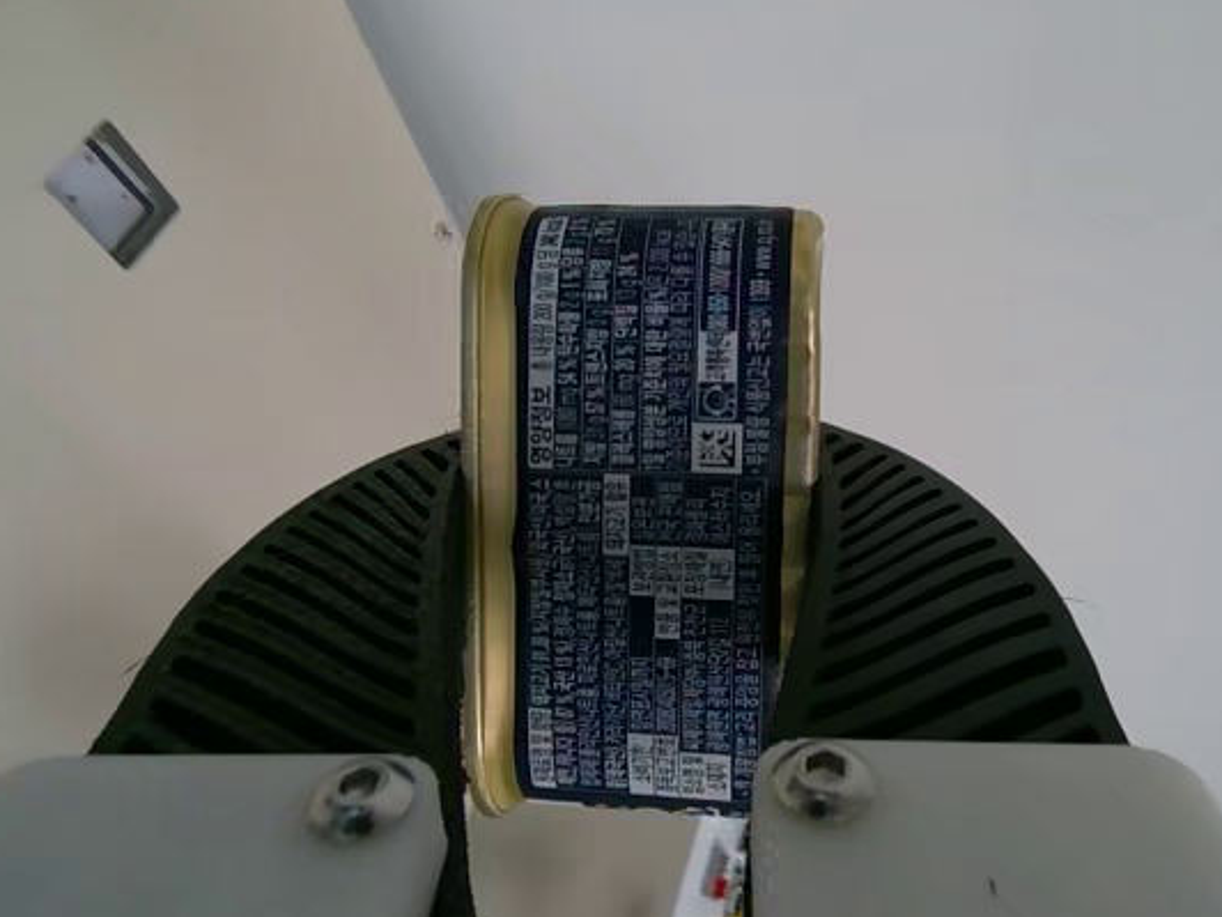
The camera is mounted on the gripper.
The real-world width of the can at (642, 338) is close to forty-four millimetres.
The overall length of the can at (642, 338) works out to seventy-nine millimetres.
